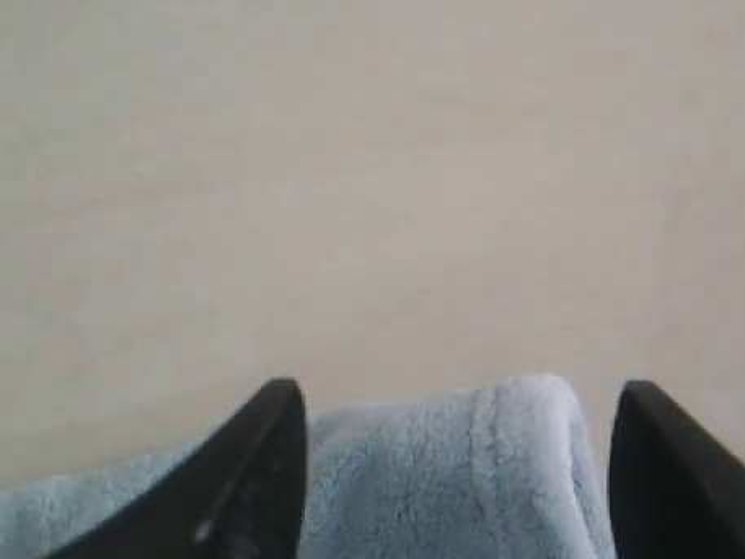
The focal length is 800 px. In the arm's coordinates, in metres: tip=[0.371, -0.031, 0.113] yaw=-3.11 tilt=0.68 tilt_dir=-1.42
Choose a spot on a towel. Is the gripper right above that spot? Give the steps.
Towel: at (481, 494)
Going straight down, the gripper lands at: (486, 456)
Error right in the image: about -0.001 m
Error up in the image: about -0.008 m
Image right, in the arm's axes = (cos(yaw), sin(yaw)) = (cos(-3.11), sin(-3.11)) = (-1.000, -0.032)
Image up, in the arm's axes = (-sin(yaw), cos(yaw)) = (0.032, -1.000)
Move = error right * image right + error up * image up = -0.001 * (-1.000, -0.032) + (-0.008) * (0.032, -1.000) = (0.001, 0.008) m
New position = tip + move = (0.371, -0.031) + (0.001, 0.008) = (0.372, -0.023) m
Distance to move = sqrt(0.001^2 + 0.008^2) = 0.008 m
Lined up (within 0.02 m)? 0.008 < 0.02, so yes
